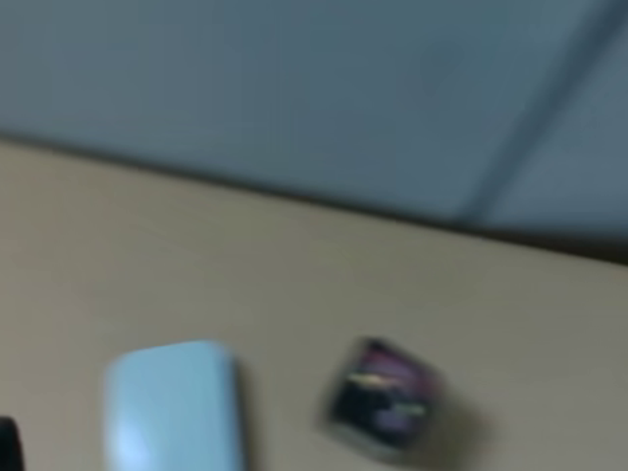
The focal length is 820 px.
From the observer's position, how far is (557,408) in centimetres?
45.1

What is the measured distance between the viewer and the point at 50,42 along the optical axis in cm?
38.3

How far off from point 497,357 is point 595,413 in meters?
0.060

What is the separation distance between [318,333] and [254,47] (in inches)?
6.70

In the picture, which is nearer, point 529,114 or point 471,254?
point 529,114

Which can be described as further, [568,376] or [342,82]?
[568,376]

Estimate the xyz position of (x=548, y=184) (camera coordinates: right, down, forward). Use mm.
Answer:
(127, -27, 445)

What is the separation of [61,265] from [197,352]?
0.095 metres

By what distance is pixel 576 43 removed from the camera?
322 mm

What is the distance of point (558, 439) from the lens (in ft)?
1.463

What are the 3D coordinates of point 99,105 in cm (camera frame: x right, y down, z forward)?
(-11.2, -6.8, 43.3)

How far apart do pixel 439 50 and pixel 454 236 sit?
16.1 cm

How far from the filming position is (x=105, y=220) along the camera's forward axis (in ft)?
1.543

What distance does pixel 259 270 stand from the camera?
46.5 centimetres

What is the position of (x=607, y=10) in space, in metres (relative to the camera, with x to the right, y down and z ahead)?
(0.105, -0.081, 0.299)

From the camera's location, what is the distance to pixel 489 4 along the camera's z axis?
1.005ft

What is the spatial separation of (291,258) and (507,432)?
15.4 centimetres

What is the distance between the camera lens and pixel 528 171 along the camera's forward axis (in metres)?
0.433

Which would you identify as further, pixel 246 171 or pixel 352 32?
pixel 246 171

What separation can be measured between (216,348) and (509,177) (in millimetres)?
184

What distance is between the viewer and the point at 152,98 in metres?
0.418
